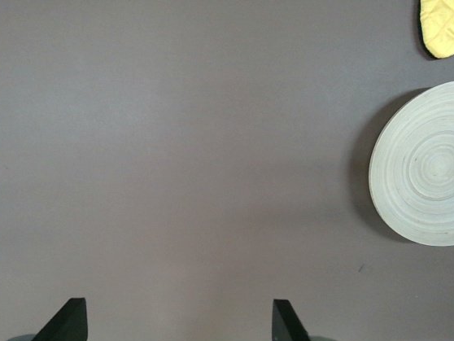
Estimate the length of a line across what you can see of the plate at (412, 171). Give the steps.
Real size ≈ 26.7 cm
Edge pixels: (413, 98), (413, 241)
Size in pixels = 241 − 98 = 143 px
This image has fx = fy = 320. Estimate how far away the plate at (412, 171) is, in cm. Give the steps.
Depth = focal length × real size / size in pixels = 320 × 26.7 / 143 = 59.7 cm
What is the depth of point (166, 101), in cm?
58.9
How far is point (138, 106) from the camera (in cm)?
59.2
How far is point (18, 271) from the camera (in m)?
0.667
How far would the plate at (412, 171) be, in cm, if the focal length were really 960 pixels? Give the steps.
Depth = focal length × real size / size in pixels = 960 × 26.7 / 143 = 179.2 cm
